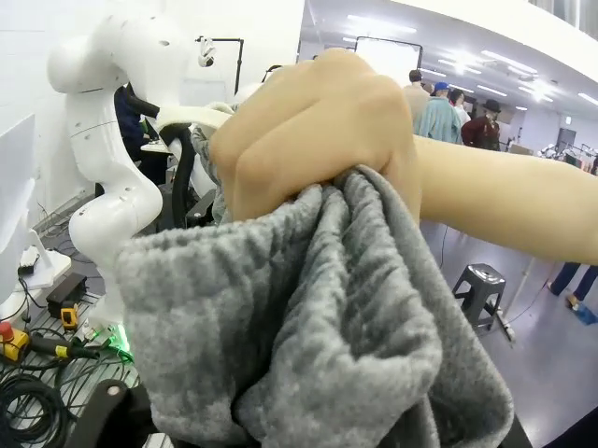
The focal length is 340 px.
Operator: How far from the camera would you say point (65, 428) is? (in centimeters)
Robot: 47.8 cm
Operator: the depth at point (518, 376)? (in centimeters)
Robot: 163.8 cm
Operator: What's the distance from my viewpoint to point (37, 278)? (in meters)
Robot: 0.790 m
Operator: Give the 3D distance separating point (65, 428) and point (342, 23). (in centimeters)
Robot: 567.1 cm
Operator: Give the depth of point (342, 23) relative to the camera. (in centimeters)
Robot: 463.6 cm
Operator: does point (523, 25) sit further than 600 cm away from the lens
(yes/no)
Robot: no
